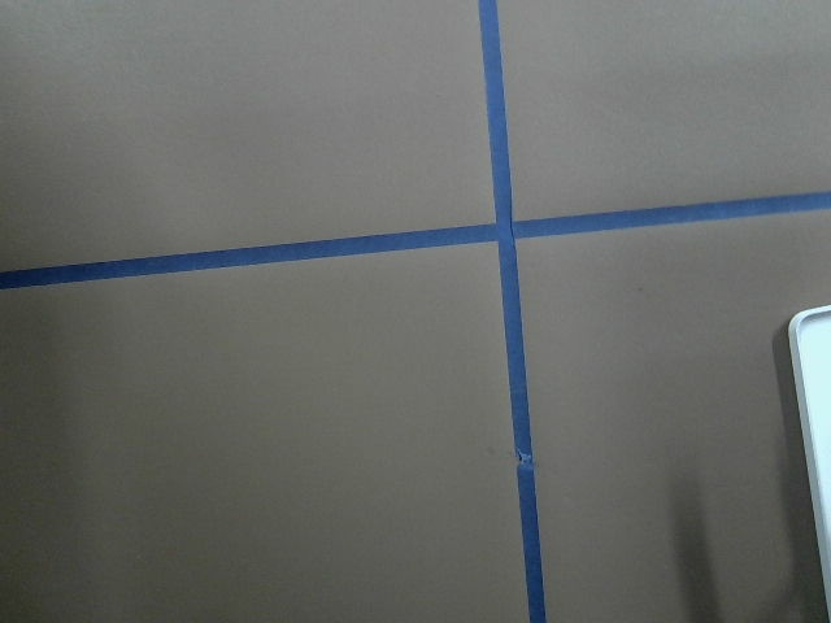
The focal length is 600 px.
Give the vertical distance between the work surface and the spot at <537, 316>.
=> 0.000 metres
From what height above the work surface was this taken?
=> 0.344 metres
